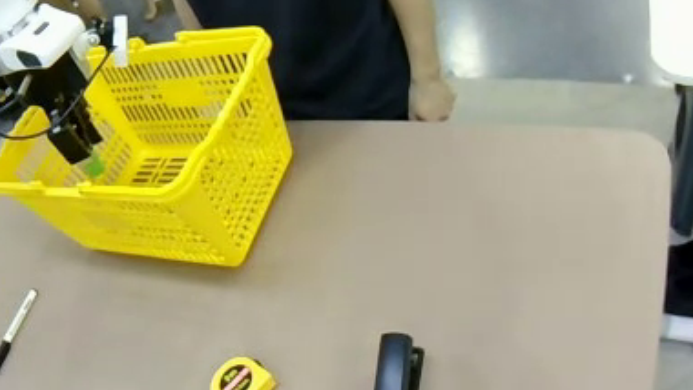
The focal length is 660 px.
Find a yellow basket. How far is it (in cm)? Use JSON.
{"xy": [181, 188], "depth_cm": 63.9}
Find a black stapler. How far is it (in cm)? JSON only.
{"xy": [400, 361], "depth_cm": 58.6}
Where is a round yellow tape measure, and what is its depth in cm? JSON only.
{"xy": [241, 383], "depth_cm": 67.8}
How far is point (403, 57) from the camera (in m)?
1.058
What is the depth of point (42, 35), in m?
0.636
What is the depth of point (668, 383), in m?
1.320
